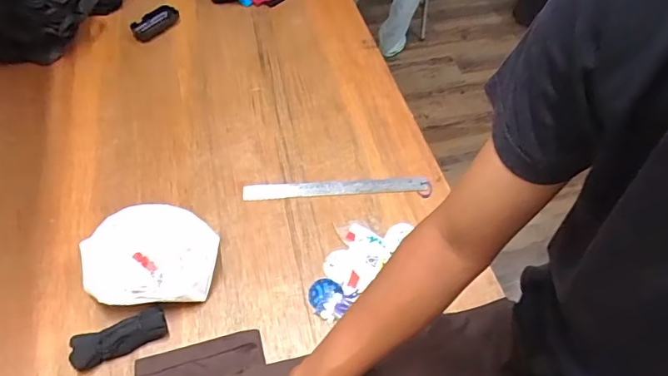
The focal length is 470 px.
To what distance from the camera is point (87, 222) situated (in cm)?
77.2

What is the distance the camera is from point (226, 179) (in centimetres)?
85.2

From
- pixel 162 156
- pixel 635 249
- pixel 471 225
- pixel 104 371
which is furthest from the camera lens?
pixel 162 156

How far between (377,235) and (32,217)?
0.574 metres

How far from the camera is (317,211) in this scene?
2.700 feet

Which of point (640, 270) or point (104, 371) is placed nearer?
point (640, 270)

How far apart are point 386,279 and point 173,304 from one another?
36.8 centimetres

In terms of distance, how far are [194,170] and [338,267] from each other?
310mm

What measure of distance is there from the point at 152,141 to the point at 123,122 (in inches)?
3.12

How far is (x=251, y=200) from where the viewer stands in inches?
32.45

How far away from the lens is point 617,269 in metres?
0.351

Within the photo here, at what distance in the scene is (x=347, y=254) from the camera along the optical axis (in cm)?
77.4

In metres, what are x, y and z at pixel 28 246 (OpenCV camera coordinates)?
(-0.492, 0.095, 0.762)

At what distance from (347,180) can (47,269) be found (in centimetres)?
50.9

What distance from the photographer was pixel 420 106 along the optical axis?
2.146 m

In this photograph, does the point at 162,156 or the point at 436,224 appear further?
the point at 162,156

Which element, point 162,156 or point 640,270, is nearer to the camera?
point 640,270

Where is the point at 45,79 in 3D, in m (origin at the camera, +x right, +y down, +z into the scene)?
(-0.590, -0.222, 0.967)

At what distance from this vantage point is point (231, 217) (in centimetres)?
80.4

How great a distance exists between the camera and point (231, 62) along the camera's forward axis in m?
1.050

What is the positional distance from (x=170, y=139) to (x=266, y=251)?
308 millimetres

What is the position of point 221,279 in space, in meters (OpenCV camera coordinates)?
(-0.176, 0.142, 0.737)

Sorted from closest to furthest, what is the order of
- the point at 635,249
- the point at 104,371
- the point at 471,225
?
the point at 635,249, the point at 471,225, the point at 104,371
